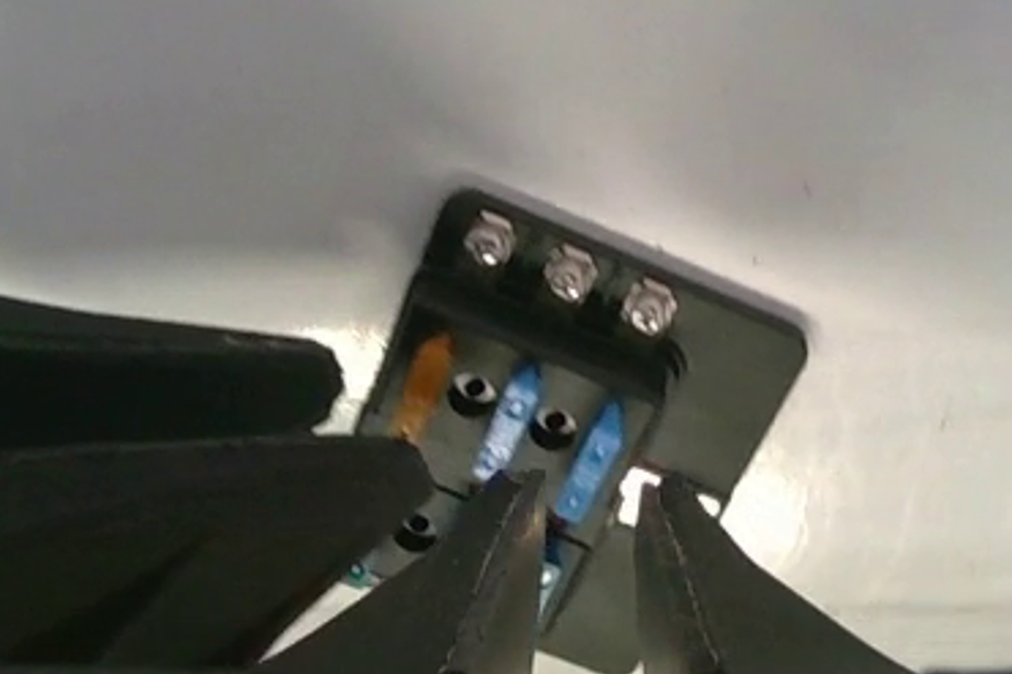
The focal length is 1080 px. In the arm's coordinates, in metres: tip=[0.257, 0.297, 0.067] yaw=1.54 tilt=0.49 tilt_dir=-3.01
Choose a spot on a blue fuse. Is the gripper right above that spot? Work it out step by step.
Blue fuse: at (604, 443)
Going straight down, the gripper lands at: (593, 395)
Gap right in the image ≈ 0.002 m
Gap up in the image ≈ -0.008 m
Image right, in the arm's axes = (cos(yaw), sin(yaw)) = (cos(1.54), sin(1.54)) = (0.031, 1.000)
Image up, in the arm's axes = (-sin(yaw), cos(yaw)) = (-1.000, 0.031)
Move = gap right × image right + gap up × image up = 0.002 × (0.031, 1.000) + (-0.008) × (-1.000, 0.031) = (0.008, 0.002) m
New position = tip + move = (0.257, 0.297) + (0.008, 0.002) = (0.265, 0.299) m
Length of the move = √(0.008² + 0.002²) = 0.008 m
Lined up (within 0.02 m)? 0.008 < 0.02, so yes
